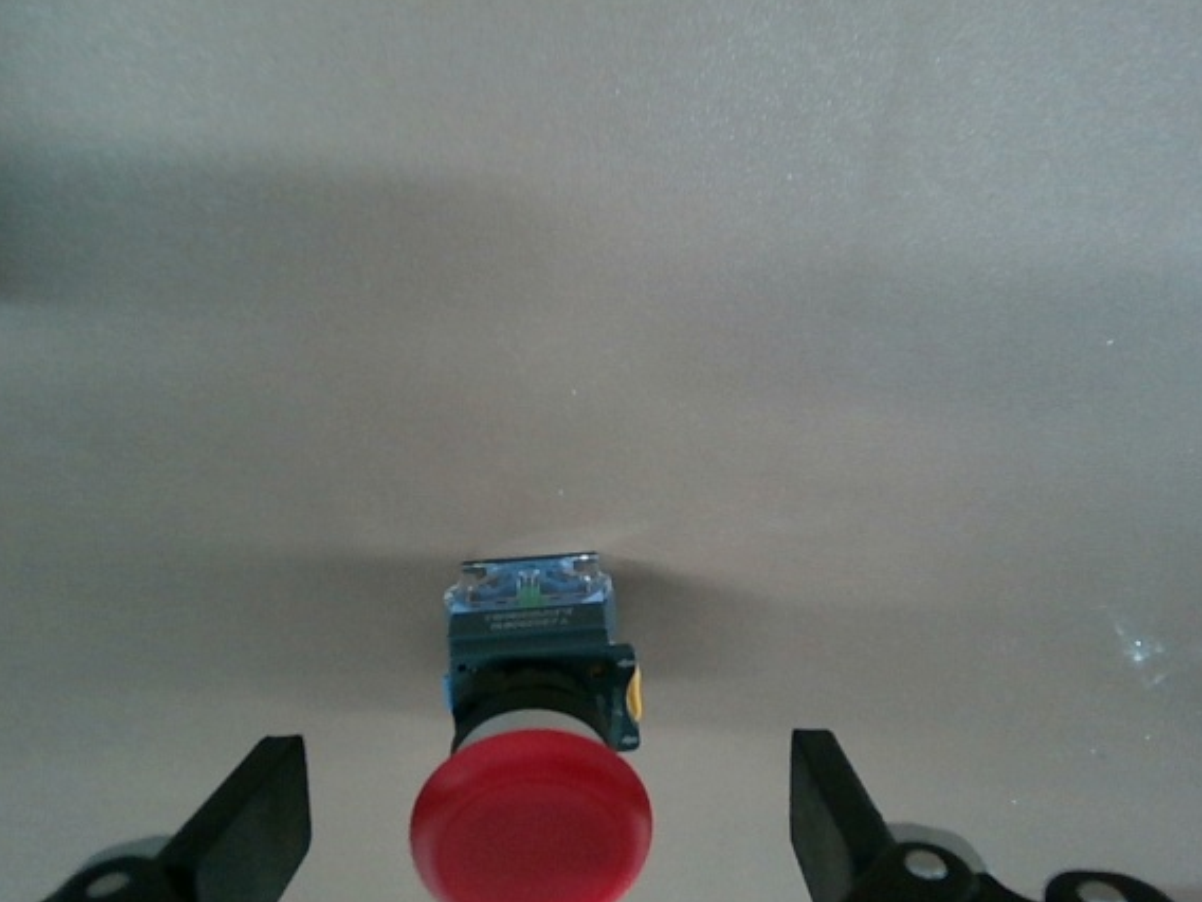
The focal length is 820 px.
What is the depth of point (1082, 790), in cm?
23.8
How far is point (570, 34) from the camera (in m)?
0.161
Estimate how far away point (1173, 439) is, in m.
0.202
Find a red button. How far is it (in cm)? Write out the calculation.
Position in the image: (530, 824)
Edges: (411, 832), (650, 832)
Apparent span = 650 − 411 = 239 px
Real span ≈ 4.1 cm
Depth = focal length × real span ÷ apparent span = 820 × 4.1 ÷ 239 = 14.1 cm
